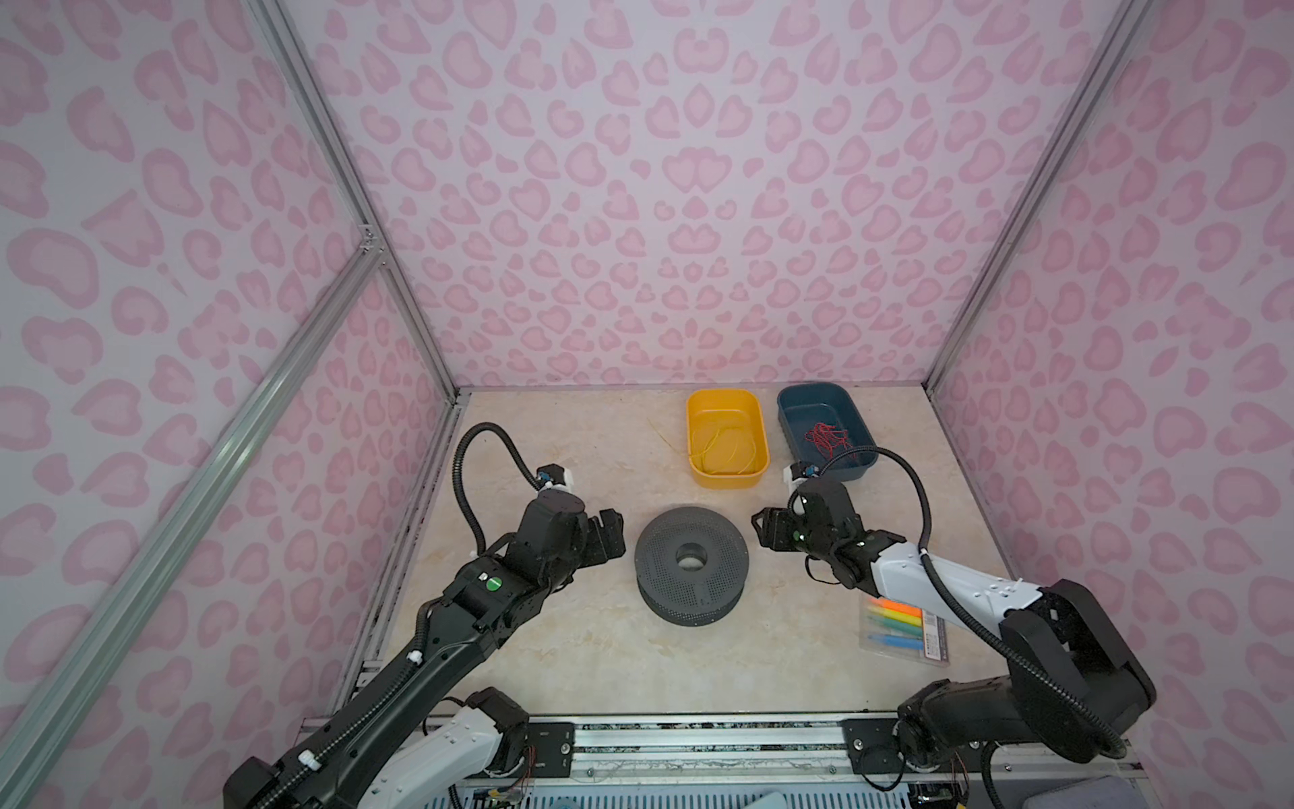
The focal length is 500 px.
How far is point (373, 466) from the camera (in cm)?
97.2
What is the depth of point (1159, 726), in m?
0.709
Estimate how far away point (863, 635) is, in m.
0.850
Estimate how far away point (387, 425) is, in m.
1.021
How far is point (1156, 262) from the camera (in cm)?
70.9
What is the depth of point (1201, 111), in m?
0.646
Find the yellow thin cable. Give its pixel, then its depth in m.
(716, 469), 1.010 m
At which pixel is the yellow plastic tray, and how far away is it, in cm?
(728, 439), 108.6 cm
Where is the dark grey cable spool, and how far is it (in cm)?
(676, 595), 83.4 cm
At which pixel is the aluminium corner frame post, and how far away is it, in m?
(274, 21), 0.693 m
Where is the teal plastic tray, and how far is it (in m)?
(821, 425), 1.091 m
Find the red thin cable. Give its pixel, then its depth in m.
(829, 439), 1.100 m
